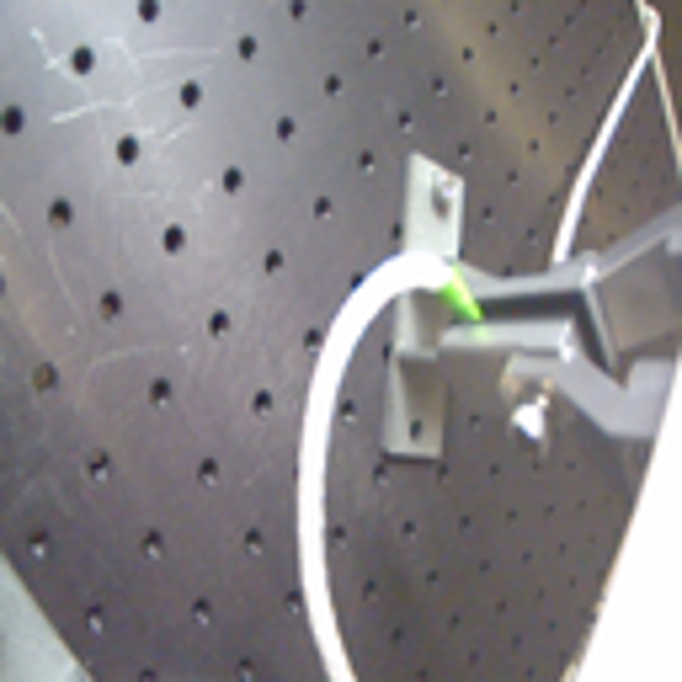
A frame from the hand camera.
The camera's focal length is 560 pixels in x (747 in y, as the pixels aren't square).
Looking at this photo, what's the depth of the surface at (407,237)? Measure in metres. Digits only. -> 0.211
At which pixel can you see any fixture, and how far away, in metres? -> (423,333), 0.215 meters
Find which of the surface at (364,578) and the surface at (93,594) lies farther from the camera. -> surface at (364,578)
